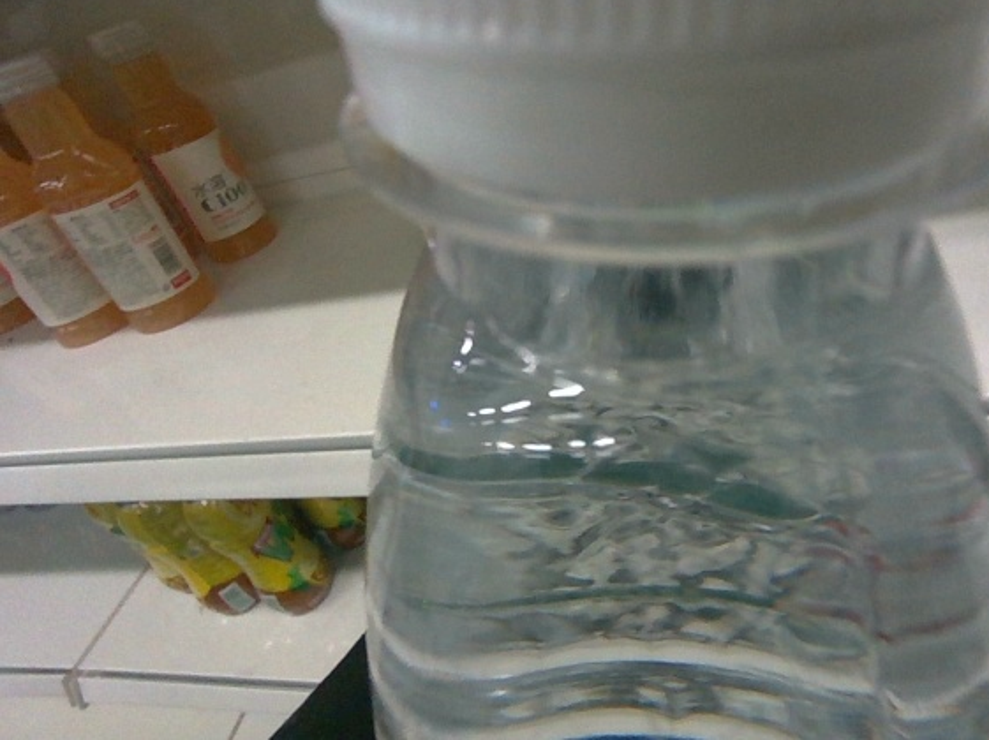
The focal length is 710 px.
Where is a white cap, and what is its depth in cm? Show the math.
Pixel: (124, 43)
Opposite edges: (96, 53), (147, 33)
Apparent size = √((147 − 96)² + (53 − 33)²) = 55 px
True size ≈ 4.1 cm
Depth = focal length × true size / apparent size = 710 × 4.1 / 55 = 52.9 cm
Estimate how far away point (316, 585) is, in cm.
66.2
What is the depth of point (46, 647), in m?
0.737
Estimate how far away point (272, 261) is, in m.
0.592
